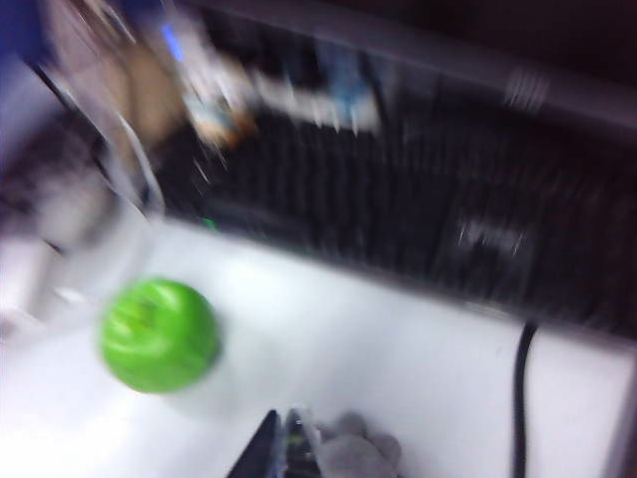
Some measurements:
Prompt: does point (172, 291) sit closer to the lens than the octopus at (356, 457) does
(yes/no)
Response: No

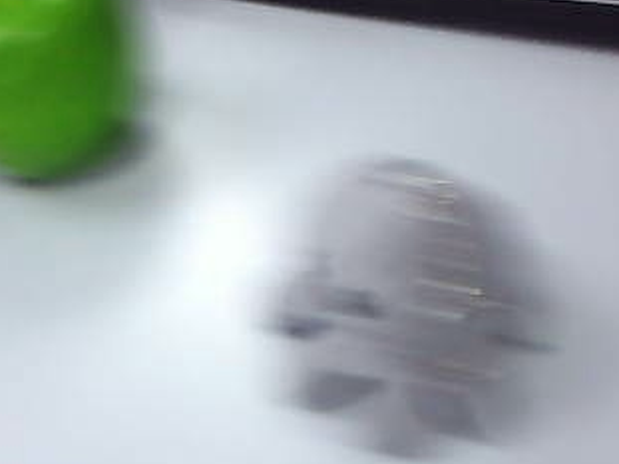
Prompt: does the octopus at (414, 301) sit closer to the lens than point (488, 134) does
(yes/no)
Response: Yes

